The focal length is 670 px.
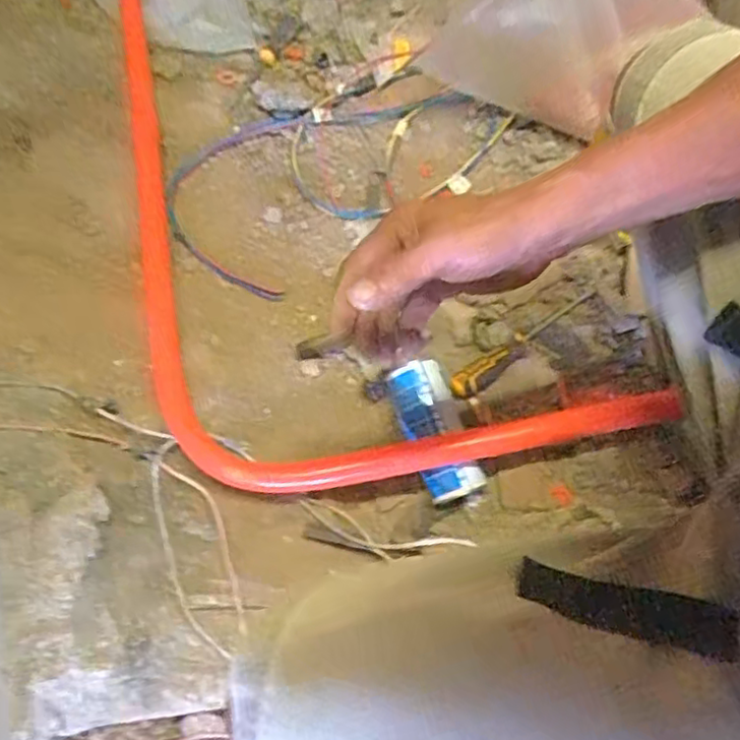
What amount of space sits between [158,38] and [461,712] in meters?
1.013

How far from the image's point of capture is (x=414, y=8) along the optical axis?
43.04 inches

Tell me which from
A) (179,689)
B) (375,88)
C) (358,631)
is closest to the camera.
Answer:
(358,631)

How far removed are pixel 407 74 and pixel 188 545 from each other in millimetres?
762

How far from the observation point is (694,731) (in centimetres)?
35.6

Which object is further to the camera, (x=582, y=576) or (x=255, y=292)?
(x=255, y=292)

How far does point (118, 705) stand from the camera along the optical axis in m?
0.644

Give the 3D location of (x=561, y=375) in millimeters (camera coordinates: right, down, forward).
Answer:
(237, 7, 824)

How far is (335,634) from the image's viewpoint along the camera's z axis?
0.385 metres

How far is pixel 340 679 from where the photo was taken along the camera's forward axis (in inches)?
14.41

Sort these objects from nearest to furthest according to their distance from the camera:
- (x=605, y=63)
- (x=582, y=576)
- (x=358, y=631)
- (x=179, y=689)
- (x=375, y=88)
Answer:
(x=358, y=631)
(x=582, y=576)
(x=179, y=689)
(x=605, y=63)
(x=375, y=88)

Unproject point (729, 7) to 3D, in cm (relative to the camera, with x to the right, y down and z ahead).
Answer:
(59.3, -59.8, 110.2)

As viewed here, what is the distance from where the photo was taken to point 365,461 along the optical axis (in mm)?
703

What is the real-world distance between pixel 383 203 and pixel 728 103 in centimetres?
58.6

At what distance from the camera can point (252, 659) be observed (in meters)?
0.386

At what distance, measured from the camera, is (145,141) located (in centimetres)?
91.9

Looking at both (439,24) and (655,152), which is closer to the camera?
(655,152)

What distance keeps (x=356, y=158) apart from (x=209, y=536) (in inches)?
22.54

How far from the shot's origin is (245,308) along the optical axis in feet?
2.838

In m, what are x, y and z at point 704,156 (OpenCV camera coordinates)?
(0.199, -0.127, 0.396)

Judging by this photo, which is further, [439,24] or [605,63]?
[439,24]

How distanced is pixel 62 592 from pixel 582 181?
576mm

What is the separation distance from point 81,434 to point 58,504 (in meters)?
0.096
